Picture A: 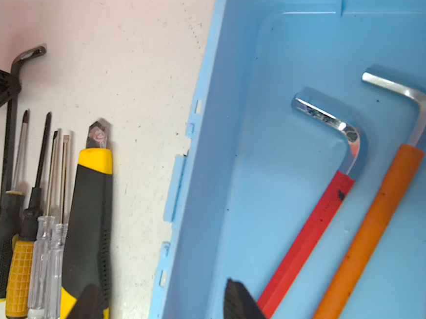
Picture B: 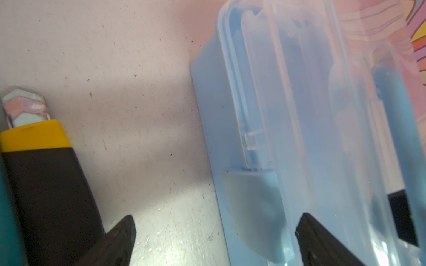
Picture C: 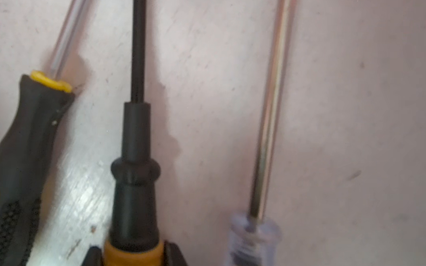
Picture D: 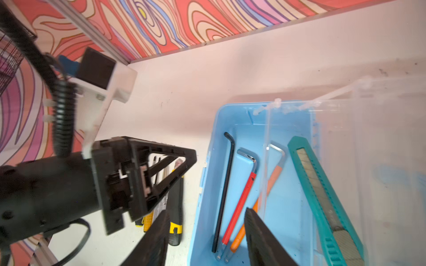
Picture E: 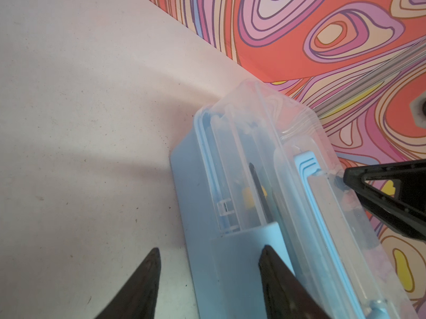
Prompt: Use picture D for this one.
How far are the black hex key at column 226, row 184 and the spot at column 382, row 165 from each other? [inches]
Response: Approx. 9.3 inches.

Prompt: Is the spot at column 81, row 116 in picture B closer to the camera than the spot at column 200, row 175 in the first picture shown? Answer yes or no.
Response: Yes.

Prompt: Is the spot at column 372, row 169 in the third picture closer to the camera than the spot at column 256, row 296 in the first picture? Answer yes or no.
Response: Yes.

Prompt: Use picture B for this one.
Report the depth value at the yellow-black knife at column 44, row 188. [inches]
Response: Approx. 4.3 inches.

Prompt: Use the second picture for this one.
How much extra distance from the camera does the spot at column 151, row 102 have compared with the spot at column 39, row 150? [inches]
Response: Approx. 1.9 inches.

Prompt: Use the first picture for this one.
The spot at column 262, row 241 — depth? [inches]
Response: Approx. 8.7 inches.

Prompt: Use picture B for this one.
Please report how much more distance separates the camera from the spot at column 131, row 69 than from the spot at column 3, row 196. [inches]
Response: Approx. 2.2 inches.

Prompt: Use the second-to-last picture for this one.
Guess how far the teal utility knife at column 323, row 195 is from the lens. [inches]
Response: Approx. 6.6 inches.

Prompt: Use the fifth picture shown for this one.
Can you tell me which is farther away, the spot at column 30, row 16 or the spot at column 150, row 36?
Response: The spot at column 150, row 36.

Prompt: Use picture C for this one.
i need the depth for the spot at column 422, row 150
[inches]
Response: Approx. 4.1 inches.

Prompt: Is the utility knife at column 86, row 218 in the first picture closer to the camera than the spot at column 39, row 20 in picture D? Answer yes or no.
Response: Yes.

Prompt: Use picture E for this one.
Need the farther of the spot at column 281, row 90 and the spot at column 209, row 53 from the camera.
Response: The spot at column 281, row 90.

